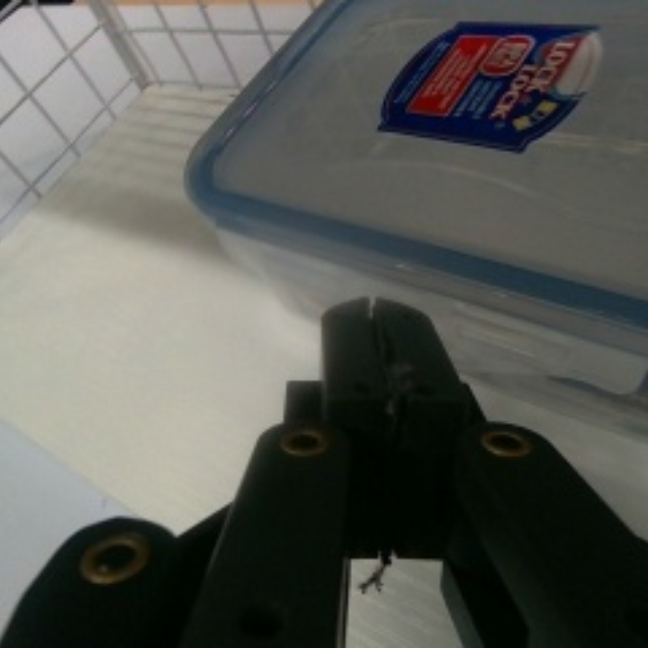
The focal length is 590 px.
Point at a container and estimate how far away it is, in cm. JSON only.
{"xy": [573, 168], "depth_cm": 9.9}
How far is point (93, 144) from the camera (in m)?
0.256
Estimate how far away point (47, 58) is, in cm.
36.9
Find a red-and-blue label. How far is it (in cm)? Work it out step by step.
Position in the image: (498, 79)
Edge pixels: (392, 87), (587, 87)
Apparent span = 587 - 392 = 195 px
True span: about 3.8 cm
Distance from the camera = focal length * true span / apparent span = 590 * 3.8 / 195 = 11.5 cm
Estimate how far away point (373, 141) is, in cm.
11.8
